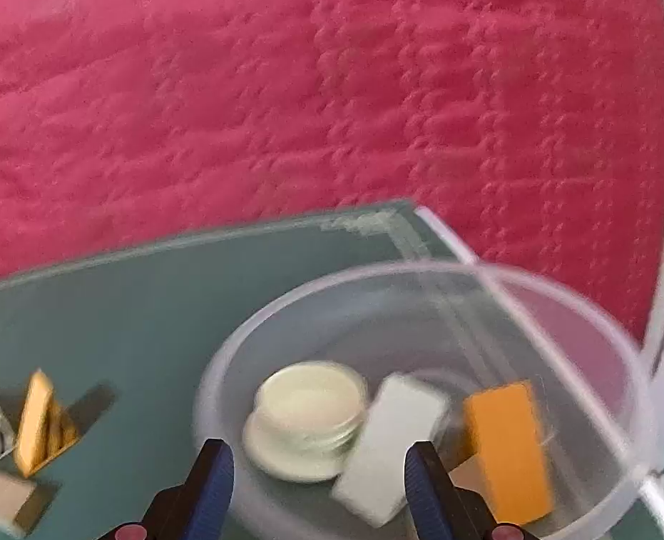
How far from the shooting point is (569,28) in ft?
1.63

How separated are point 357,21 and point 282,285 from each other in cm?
35.0

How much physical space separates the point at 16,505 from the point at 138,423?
0.09 meters

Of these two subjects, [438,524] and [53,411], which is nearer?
[438,524]

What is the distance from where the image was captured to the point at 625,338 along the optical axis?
0.20m

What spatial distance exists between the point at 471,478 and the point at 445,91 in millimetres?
500

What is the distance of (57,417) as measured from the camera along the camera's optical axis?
0.675 feet

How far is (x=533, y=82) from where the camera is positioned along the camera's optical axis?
20.78 inches

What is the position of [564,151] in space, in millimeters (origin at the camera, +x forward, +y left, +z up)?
(566, -338, 185)

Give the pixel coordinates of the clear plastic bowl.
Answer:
[625, 381]

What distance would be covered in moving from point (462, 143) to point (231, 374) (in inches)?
18.26

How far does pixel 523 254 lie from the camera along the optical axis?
61.4 cm

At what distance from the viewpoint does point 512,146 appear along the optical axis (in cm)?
56.0

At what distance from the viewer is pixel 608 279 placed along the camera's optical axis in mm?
651

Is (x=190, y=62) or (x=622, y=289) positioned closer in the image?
(x=190, y=62)

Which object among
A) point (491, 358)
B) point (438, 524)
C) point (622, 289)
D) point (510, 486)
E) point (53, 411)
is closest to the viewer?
point (438, 524)

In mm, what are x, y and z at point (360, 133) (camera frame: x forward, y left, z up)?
(541, -37, 174)

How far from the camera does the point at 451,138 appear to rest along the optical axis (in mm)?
552
